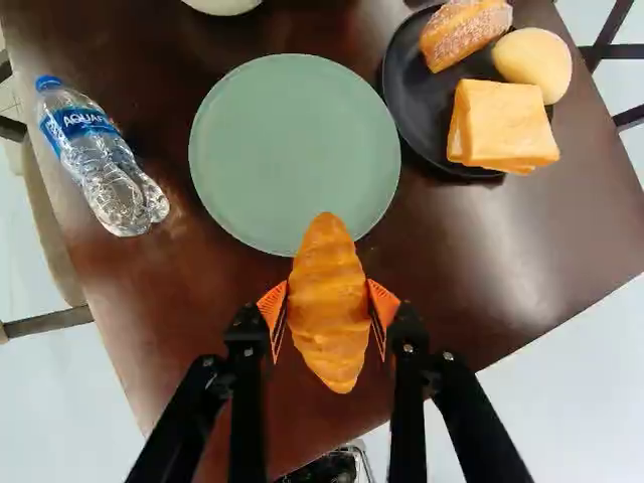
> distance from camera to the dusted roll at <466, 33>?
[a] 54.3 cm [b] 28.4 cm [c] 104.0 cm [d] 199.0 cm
[b] 28.4 cm
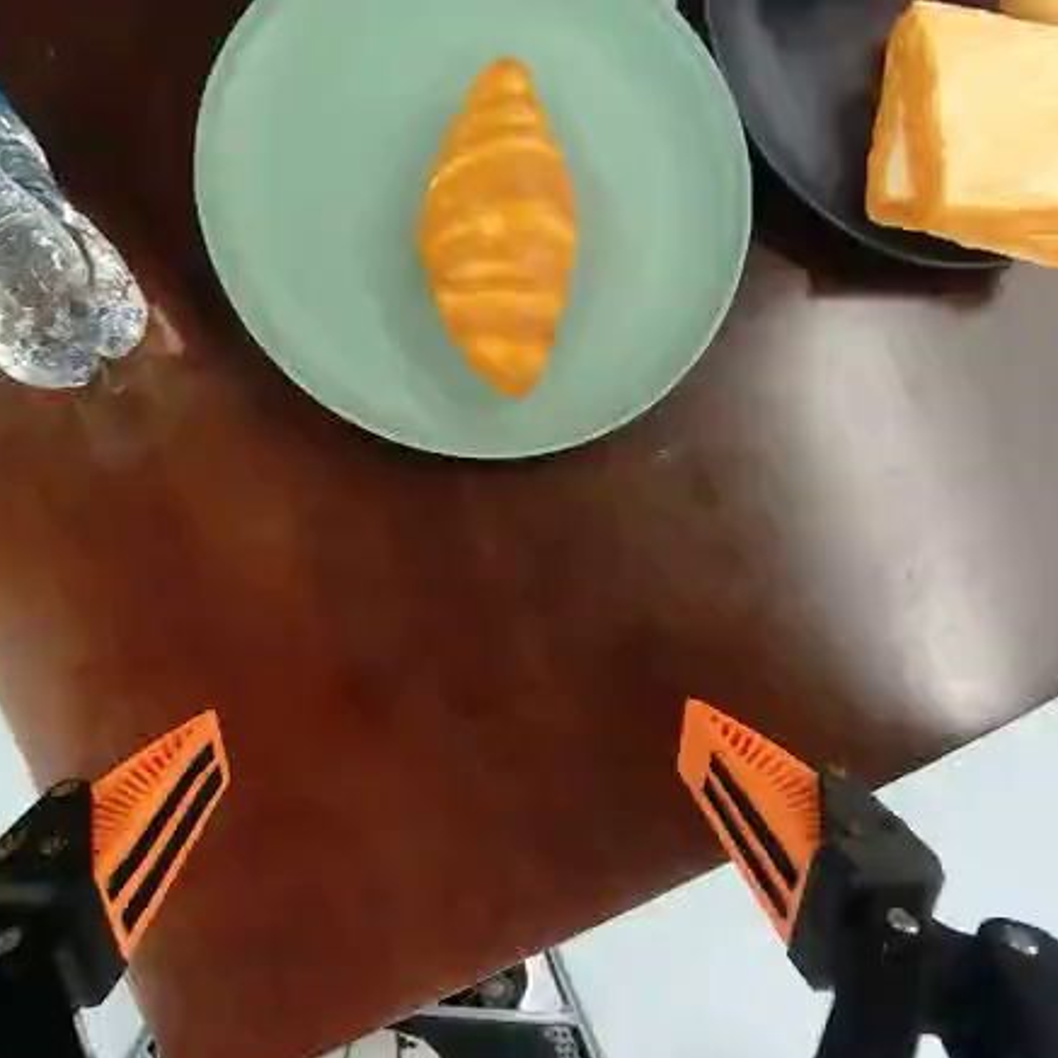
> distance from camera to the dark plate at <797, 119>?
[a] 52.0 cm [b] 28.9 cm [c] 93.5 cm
[b] 28.9 cm
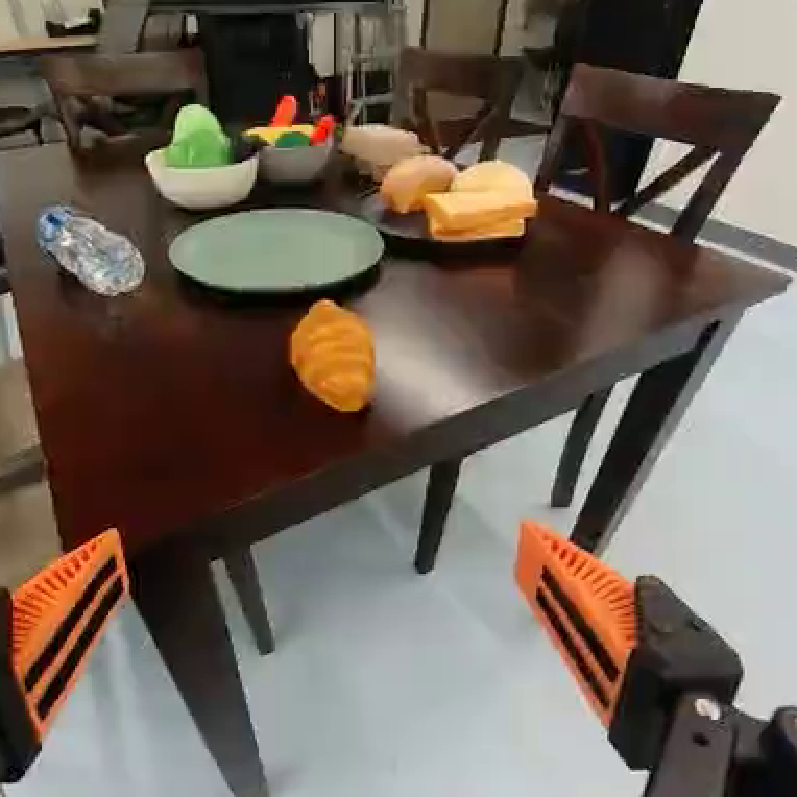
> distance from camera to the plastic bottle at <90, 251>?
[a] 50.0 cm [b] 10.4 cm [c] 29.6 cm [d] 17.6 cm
[a] 50.0 cm
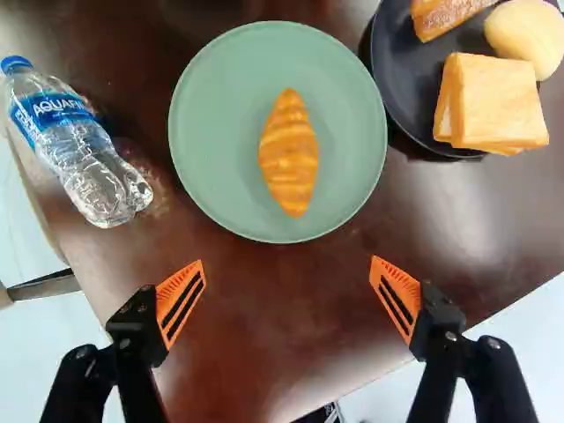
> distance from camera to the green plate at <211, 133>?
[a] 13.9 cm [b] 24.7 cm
[b] 24.7 cm
